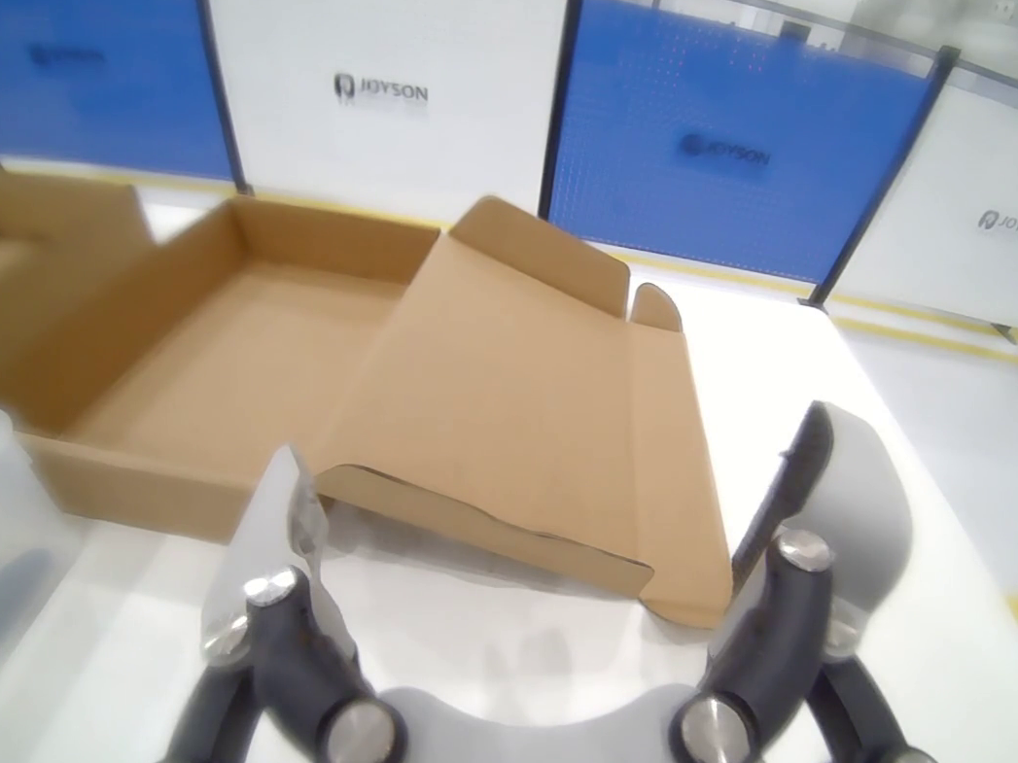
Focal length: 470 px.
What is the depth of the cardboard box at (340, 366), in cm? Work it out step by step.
True size ≈ 48.5 cm
Opposite edges: (65, 318), (702, 430)
Size in pixels = √((702 − 65)² + (430 − 318)²) = 647 px
Distance from the camera = focal length × true size ÷ size in pixels = 470 × 48.5 ÷ 647 = 35.2 cm
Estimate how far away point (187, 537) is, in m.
0.275
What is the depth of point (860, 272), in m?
2.406
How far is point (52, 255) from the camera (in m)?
0.370
